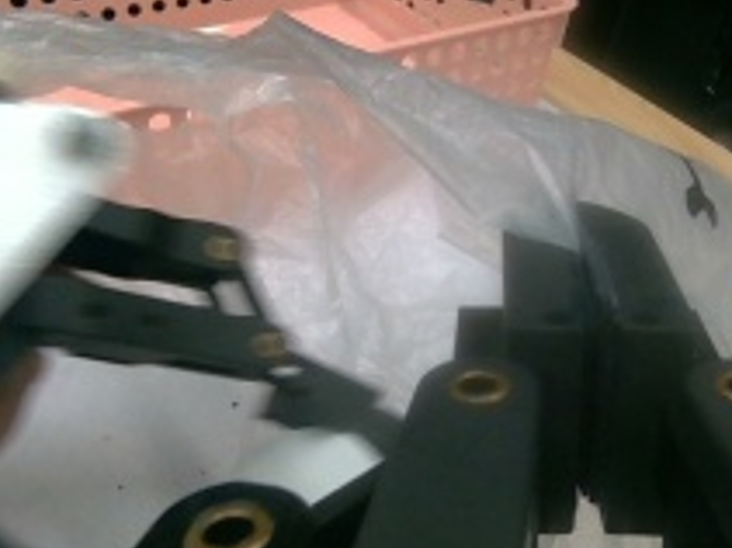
1. Report the depth value at the spot at pixel (685, 137). Reply in plain English.
Estimated at 48.8 cm.
2. is the spot at pixel (477, 29) nearer to camera compared to the spot at pixel (435, 473)
no
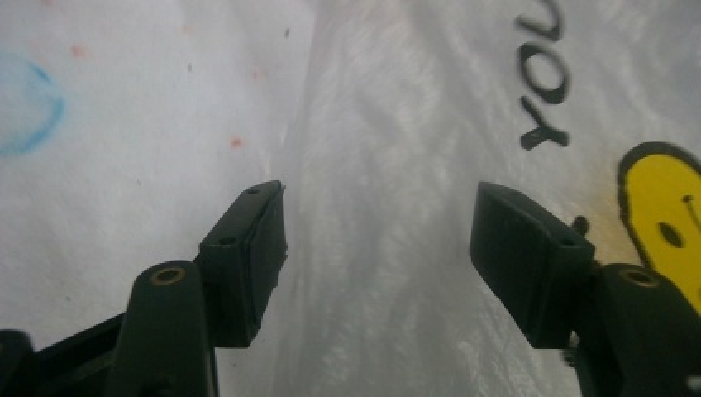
3. Report the depth value at the spot at pixel (409, 247). Reply in plain English.
Estimated at 13.8 cm.
4. is the bag at (389, 205) nearer to camera compared to the spot at pixel (407, 50)
yes
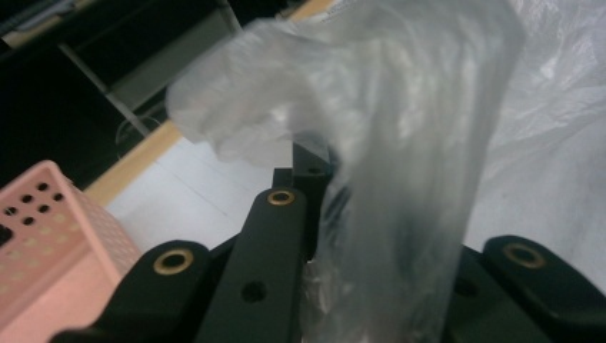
5. Report the depth value at the spot at pixel (212, 22). Reply in plain English.
Estimated at 166.6 cm.
6. is the spot at pixel (35, 209) nearer to camera compared to the spot at pixel (82, 139)
yes
